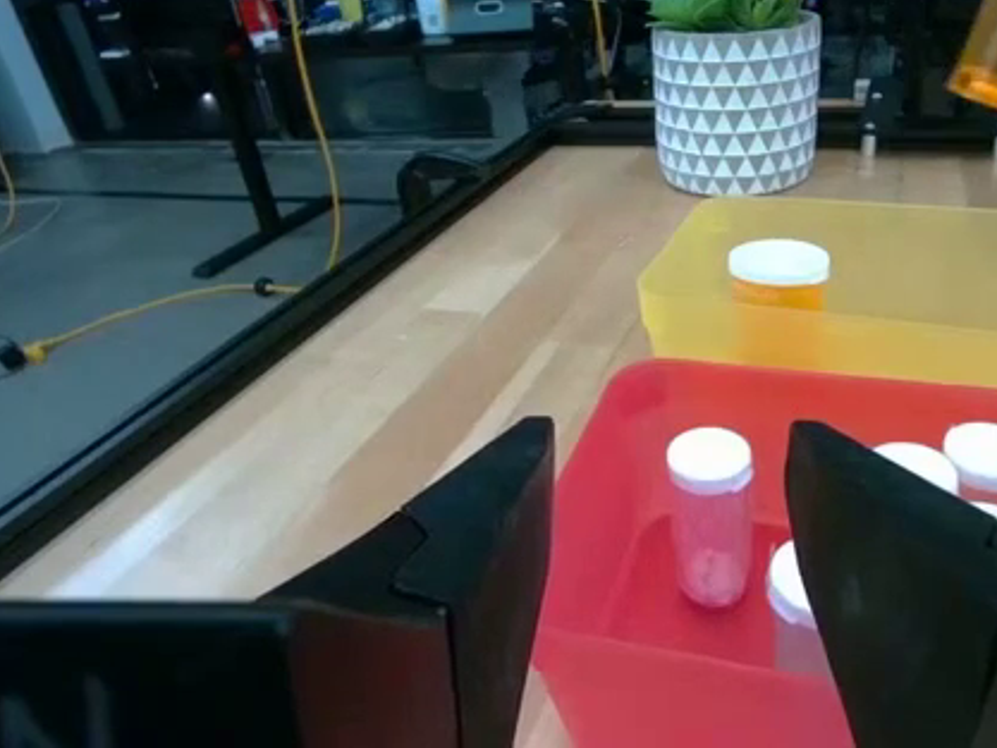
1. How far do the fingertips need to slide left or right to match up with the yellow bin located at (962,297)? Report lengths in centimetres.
right 17.5cm
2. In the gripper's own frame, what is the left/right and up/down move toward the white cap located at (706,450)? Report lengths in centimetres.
right 2.2cm, down 6.6cm
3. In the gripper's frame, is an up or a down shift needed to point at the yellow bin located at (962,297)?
down
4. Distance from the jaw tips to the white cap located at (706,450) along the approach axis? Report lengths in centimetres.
12.2cm
